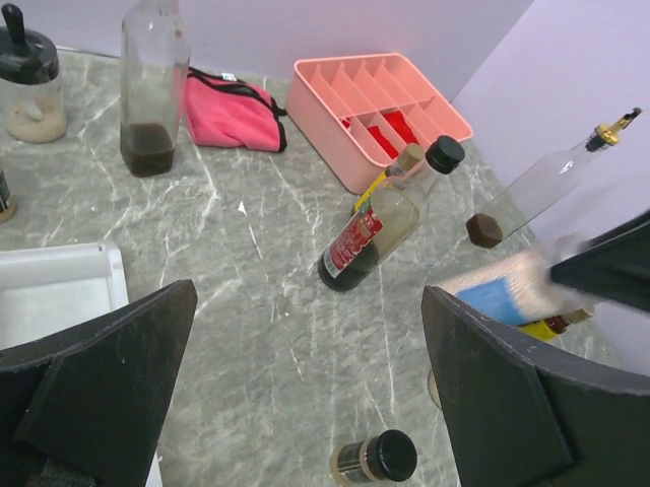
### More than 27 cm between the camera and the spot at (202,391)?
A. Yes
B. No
A. Yes

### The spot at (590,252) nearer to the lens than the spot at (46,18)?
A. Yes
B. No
A. Yes

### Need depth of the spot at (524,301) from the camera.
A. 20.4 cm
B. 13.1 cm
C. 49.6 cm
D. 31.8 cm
D. 31.8 cm

